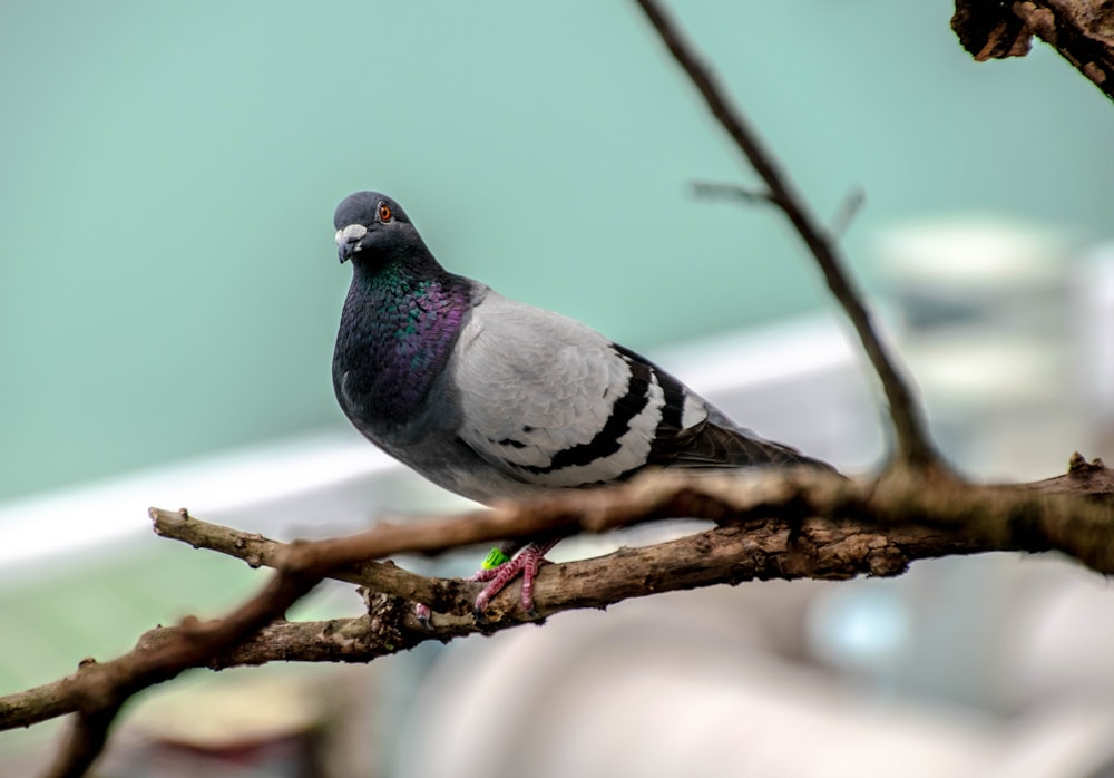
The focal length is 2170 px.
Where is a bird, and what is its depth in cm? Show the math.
Position in the image: (506, 388)
Endpoints: (345, 303), (831, 468)
Size in pixels = √((831 − 345)² + (468 − 303)²) = 513 px
Real size ≈ 27.0 cm
Depth = focal length × real size / size in pixels = 2170 × 27.0 / 513 = 114.2 cm
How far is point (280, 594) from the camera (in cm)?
80.7
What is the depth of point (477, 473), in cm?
117.9
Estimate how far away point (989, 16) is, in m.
1.02
